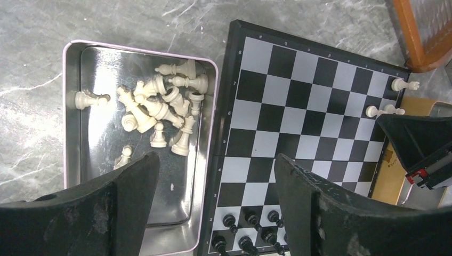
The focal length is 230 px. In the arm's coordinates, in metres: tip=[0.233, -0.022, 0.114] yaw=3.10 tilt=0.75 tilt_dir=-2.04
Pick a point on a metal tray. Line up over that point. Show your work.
Metal tray: pixel (72, 106)
Where the gripper would land: (185, 127)
Offset right in the picture ≈ -0.096 m
Offset up in the picture ≈ 0.025 m
Picture right, in the arm's axes = (cos(yaw), sin(yaw)) = (cos(3.10), sin(3.10)) = (-0.999, 0.042)
Picture up, in the arm's axes = (-sin(yaw), cos(yaw)) = (-0.042, -0.999)
Move = offset right · picture right + offset up · picture up = -0.096 · (-0.999, 0.042) + 0.025 · (-0.042, -0.999) = (0.095, -0.029) m
Target = tip + move = (0.233, -0.022) + (0.095, -0.029) = (0.328, -0.051) m
Length of the move = √(0.095² + (-0.029)²) = 0.099 m
Lined up before moving (within 0.02 m)? 0.099 ≥ 0.02, so no
